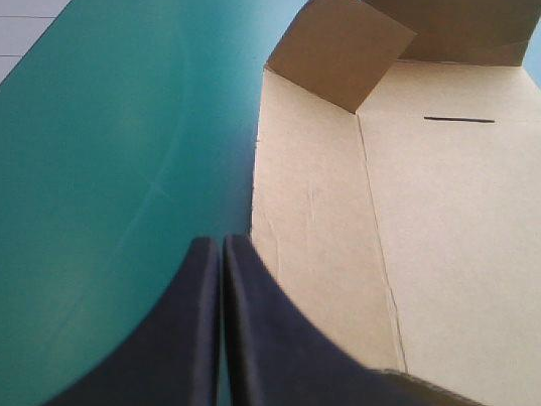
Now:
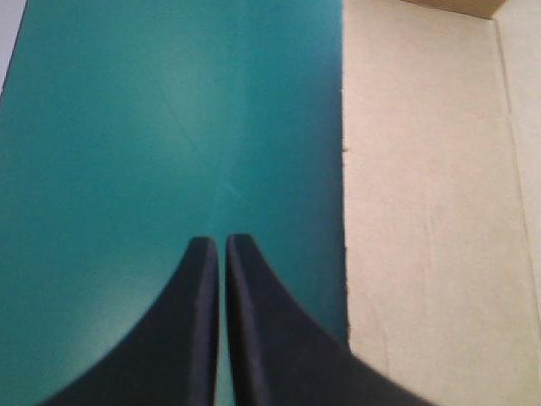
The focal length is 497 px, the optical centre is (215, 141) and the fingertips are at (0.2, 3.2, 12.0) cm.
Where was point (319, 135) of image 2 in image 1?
[234, 163]
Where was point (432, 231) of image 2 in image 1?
[312, 199]
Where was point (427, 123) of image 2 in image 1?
[312, 146]
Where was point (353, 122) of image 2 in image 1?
[264, 129]
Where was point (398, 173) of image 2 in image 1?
[292, 164]
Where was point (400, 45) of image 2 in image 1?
[297, 105]
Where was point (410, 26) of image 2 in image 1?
[304, 99]
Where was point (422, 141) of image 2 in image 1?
[308, 153]
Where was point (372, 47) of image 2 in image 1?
[279, 99]
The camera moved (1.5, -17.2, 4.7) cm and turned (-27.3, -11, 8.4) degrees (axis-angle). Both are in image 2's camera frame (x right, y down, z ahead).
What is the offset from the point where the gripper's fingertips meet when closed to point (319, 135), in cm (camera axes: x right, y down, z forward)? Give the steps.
Same point in image 1: (234, 163)
Lens distortion: small
With the camera's turn undone = (234, 163) rotated by (27.3, 11, -8.4) degrees = (324, -103)
Disparity in y = -103 − 135 = -238 px
Pixels from centre = -103 − 141 = -244 px
Depth = (focal length × move down − pixels from centre × move ahead) / disparity = (497 × (-17.2) − (-244) × 4.7) / (-238) = (-8548.4 − (-1146.8)) / (-238) = -7401.6 / (-238) = 31.1 cm
Right of the camera = (x − centre x) × depth / focal length = (319 − 215) × 31.1 / 497 = 6.5 cm
Down from the camera = (y − centre y) × depth / focal length = (135 − 141) × 31.1 / 497 = -0.4 cm
From the fingertips = (right, down, depth) − fingertips = (6.5, -0.4, 31.1) − (0.2, 3.2, 12.0) = (6.3, -3.6, 19.1) cm
Would closing now pinch that exact spot? no
